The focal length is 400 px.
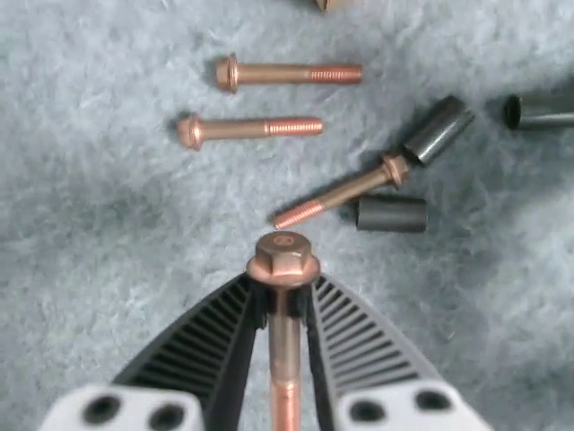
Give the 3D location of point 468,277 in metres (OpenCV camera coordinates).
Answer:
(0.096, 0.033, 0.214)

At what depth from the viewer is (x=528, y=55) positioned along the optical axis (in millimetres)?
206

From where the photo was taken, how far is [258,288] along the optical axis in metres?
0.116

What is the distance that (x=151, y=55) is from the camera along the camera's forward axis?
218 millimetres

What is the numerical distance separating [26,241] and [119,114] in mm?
90

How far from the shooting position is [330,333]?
0.313 ft

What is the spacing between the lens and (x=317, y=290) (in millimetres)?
112

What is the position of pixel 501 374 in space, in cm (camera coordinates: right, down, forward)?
(11.5, 8.6, 21.7)

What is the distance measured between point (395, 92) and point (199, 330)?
165 millimetres

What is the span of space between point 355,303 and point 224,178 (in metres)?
0.133

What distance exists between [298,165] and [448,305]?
110mm

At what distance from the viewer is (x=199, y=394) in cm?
8.1

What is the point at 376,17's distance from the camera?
21.0cm

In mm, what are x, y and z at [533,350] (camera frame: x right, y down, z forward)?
(131, 72, 215)

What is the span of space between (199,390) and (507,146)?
0.643ft

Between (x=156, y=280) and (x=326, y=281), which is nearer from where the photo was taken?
(x=326, y=281)

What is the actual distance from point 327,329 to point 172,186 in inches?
5.96

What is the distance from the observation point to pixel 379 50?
0.692 feet

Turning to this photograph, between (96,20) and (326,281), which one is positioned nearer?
(326,281)

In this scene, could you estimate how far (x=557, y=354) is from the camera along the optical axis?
0.215 metres
